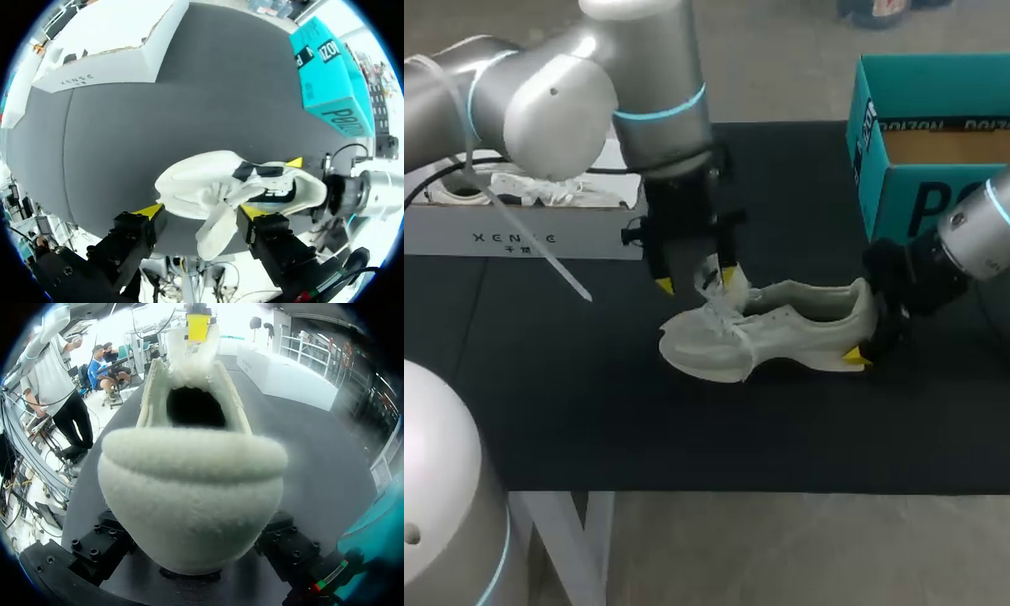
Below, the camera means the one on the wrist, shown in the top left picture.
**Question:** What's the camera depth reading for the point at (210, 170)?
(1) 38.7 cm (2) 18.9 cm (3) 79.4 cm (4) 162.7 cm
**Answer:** 2

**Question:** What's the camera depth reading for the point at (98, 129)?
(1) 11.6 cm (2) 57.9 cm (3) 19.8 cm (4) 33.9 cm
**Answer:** 3

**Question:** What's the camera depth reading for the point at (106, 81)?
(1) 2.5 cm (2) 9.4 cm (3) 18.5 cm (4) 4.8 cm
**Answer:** 3

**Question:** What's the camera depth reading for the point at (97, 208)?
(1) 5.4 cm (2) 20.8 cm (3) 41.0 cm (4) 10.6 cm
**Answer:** 2

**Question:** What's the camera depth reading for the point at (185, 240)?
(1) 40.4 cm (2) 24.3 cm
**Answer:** 2

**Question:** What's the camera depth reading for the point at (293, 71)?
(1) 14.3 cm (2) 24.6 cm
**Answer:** 2

